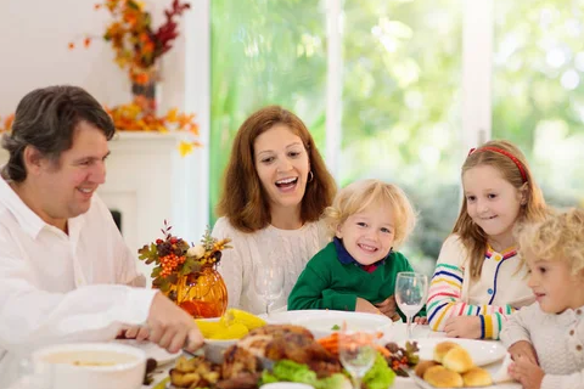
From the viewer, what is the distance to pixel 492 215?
2.69m

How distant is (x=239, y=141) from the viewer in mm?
3272

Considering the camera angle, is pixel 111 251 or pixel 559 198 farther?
pixel 559 198

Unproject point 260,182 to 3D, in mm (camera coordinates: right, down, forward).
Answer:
(-109, -40, 3207)

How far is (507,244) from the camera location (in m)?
2.76

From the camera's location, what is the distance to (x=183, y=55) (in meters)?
5.13

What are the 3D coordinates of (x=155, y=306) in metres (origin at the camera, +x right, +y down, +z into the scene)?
(-0.28, 0.23, 1.84)

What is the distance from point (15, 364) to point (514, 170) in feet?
4.98

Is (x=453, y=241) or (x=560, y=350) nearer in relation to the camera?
(x=560, y=350)

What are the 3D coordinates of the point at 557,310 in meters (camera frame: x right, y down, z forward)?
(0.61, 0.27, 2.11)

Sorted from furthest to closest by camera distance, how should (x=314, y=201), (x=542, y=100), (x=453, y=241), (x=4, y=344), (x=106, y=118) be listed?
(x=542, y=100) → (x=314, y=201) → (x=453, y=241) → (x=106, y=118) → (x=4, y=344)

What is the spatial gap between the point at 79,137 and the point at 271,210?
113 cm

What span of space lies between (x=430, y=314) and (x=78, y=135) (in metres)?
1.12

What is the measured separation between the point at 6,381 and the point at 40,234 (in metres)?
0.37

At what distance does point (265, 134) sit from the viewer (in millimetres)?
3200

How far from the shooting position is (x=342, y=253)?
2907 millimetres

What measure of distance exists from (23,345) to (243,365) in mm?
489

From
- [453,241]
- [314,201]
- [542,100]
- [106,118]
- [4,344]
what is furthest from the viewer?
[542,100]

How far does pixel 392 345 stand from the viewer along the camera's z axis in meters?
2.03

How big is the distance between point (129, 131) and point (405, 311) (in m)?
2.96

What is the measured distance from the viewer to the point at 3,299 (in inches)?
74.7

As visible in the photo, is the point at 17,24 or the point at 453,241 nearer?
the point at 453,241

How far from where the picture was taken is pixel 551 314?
2154mm
